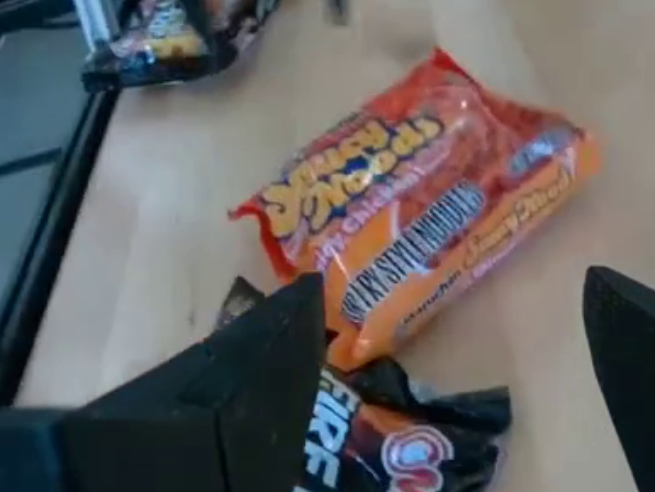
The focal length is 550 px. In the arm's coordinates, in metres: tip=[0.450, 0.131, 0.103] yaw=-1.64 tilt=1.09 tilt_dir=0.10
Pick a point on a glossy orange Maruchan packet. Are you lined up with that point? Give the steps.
Glossy orange Maruchan packet: at (394, 209)
Spot straight below the gripper: (520, 459)
Offset right in the image ≈ -0.031 m
Offset up in the image ≈ 0.079 m
Image right, in the arm's axes = (cos(yaw), sin(yaw)) = (cos(-1.64), sin(-1.64)) = (-0.069, -0.998)
Image up, in the arm's axes = (-sin(yaw), cos(yaw)) = (0.998, -0.069)
Move = offset right × image right + offset up × image up = -0.031 × (-0.069, -0.998) + 0.079 × (0.998, -0.069) = (0.081, 0.025) m
Target = tip + move = (0.450, 0.131) + (0.081, 0.025) = (0.531, 0.156) m
Length of the move = √(0.081² + 0.025²) = 0.085 m
Lined up (within 0.02 m)? 0.085 ≥ 0.02, so no
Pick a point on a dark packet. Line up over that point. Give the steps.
Dark packet: at (156, 55)
Spot straight below the gripper: (520, 459)
Offset right in the image ≈ -0.194 m
Offset up in the image ≈ 0.250 m
Image right, in the arm's axes = (cos(yaw), sin(yaw)) = (cos(-1.64), sin(-1.64)) = (-0.069, -0.998)
Image up, in the arm's axes = (-sin(yaw), cos(yaw)) = (0.998, -0.069)
Move = offset right × image right + offset up × image up = -0.194 × (-0.069, -0.998) + 0.250 × (0.998, -0.069) = (0.263, 0.176) m
Target = tip + move = (0.450, 0.131) + (0.263, 0.176) = (0.713, 0.307) m
Length of the move = √(0.263² + 0.176²) = 0.316 m
Lined up before the move (within 0.02 m)? 0.316 ≥ 0.02, so no
